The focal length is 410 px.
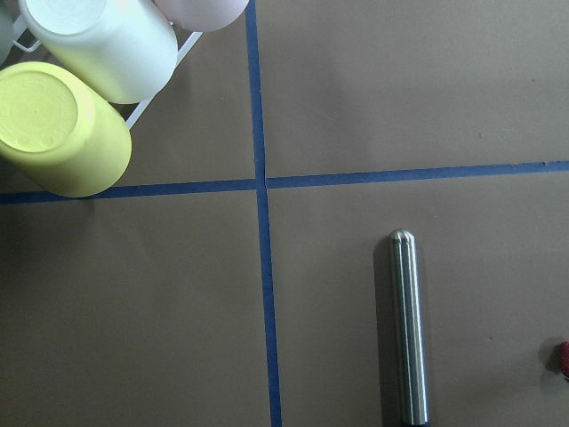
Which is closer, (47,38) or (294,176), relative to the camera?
(47,38)

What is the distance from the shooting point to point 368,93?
1.241 feet

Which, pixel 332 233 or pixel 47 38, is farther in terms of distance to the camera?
pixel 332 233

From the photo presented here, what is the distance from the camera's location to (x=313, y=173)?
0.379 meters

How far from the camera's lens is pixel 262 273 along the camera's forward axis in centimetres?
38.0

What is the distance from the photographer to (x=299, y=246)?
0.380 meters

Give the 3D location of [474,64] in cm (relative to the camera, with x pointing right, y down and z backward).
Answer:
(17.5, -14.0, -38.1)

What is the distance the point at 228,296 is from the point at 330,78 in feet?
0.720

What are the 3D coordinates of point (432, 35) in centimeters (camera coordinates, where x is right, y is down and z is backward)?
(13.5, -16.6, -37.9)

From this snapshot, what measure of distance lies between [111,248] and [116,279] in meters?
0.029

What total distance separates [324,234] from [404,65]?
0.171 meters

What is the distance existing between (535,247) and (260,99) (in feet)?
0.954

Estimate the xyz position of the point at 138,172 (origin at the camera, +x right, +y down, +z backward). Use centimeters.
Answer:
(-13.2, -4.0, -37.4)

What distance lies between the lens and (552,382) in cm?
39.1

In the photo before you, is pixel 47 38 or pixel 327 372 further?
pixel 327 372

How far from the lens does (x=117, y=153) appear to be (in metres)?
0.277

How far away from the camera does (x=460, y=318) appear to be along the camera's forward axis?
387 mm

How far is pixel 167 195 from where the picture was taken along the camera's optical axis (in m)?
0.375

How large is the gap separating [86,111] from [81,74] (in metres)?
0.036

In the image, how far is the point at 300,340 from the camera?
0.382 metres

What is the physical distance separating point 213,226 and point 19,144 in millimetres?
184
